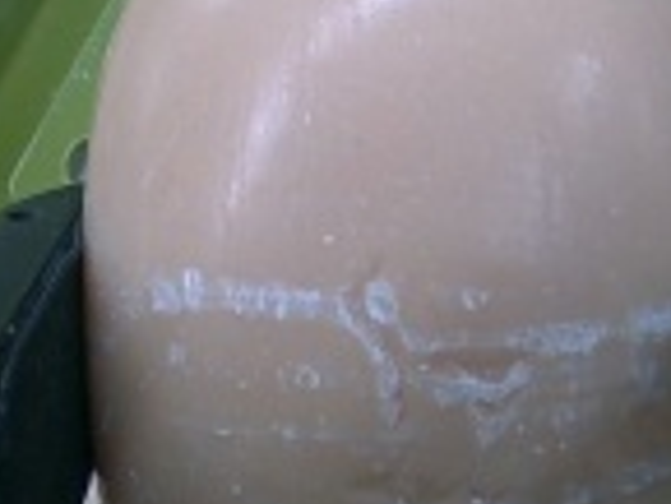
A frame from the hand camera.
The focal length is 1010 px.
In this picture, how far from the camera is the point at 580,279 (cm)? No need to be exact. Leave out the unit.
7
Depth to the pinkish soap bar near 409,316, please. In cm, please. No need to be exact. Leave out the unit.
7
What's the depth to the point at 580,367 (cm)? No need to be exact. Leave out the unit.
7
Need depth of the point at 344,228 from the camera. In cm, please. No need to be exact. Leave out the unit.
7
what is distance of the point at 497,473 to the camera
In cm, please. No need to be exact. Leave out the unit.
7
